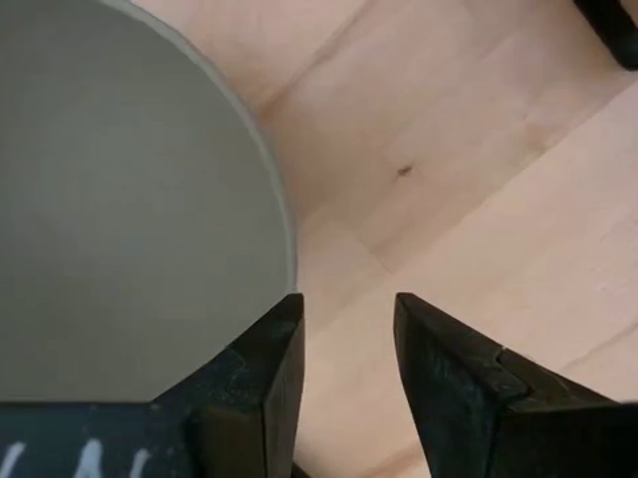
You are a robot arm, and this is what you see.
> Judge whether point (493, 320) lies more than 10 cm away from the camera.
yes
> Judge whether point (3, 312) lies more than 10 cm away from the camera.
yes
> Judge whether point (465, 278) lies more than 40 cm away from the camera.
no
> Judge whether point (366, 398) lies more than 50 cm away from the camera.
no
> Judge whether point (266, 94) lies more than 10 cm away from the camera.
yes
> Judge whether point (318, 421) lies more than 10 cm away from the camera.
yes
